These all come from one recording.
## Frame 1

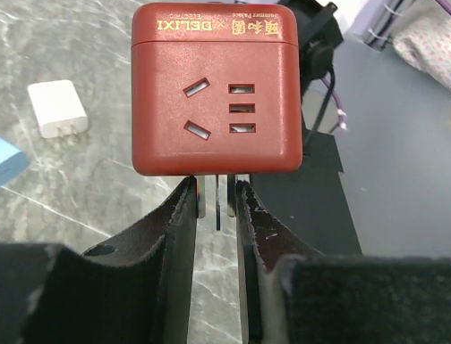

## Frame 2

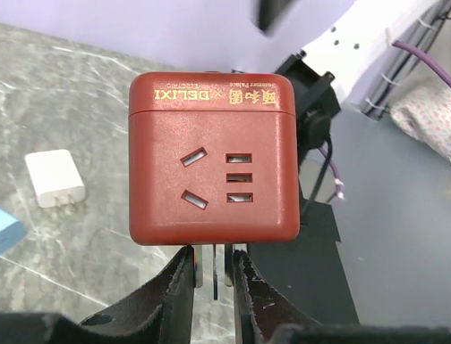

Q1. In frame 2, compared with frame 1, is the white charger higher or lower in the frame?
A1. lower

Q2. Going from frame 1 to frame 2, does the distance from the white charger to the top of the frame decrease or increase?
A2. increase

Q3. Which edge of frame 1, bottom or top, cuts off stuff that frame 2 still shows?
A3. top

